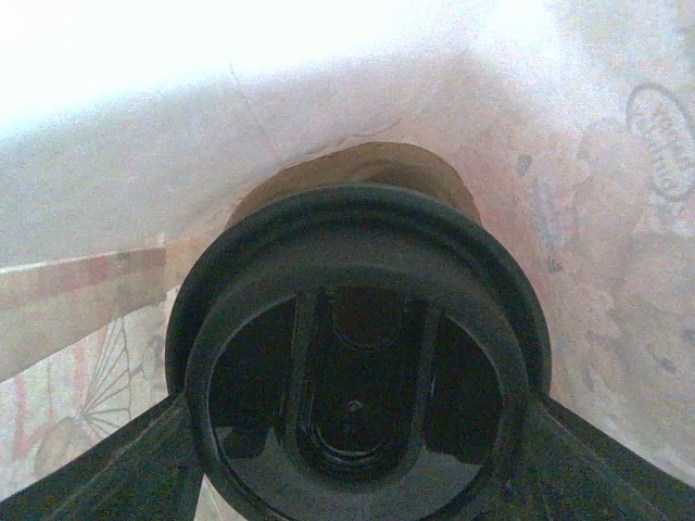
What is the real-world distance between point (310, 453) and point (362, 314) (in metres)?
0.032

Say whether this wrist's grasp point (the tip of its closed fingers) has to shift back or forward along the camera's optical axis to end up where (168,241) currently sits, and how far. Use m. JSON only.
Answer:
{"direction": "forward", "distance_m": 0.101}

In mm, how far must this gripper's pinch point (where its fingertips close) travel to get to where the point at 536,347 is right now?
44

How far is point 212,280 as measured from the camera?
0.094 metres

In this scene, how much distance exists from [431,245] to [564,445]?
1.71 inches

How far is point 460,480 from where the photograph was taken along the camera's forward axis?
0.293 ft

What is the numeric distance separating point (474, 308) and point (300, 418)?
43 mm

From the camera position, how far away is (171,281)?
200 millimetres

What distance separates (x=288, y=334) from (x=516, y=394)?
46mm

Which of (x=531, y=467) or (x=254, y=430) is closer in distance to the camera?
(x=531, y=467)

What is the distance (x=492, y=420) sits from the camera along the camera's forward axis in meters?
0.083

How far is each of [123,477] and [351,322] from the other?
0.048m

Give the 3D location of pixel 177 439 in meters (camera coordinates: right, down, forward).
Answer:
(-0.027, 0.029, 0.068)

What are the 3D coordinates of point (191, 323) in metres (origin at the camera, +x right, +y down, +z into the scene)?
(-0.034, 0.014, 0.096)

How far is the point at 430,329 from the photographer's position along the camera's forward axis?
8.4cm

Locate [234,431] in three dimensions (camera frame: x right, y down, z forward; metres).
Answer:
(-0.023, 0.035, 0.088)

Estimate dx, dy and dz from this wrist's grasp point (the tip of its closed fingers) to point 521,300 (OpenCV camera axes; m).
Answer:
(0.038, -0.025, 0.000)

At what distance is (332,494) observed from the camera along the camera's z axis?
9.2 centimetres

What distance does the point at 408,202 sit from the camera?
0.294 feet

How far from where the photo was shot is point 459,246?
0.093 meters

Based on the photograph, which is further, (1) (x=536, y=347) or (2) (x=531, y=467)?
(1) (x=536, y=347)

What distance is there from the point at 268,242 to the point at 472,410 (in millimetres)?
55

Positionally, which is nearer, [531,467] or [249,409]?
[531,467]

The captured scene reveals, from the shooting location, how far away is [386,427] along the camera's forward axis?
92 mm

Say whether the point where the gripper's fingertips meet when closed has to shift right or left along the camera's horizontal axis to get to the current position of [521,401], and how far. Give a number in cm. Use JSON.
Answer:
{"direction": "right", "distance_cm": 3.2}
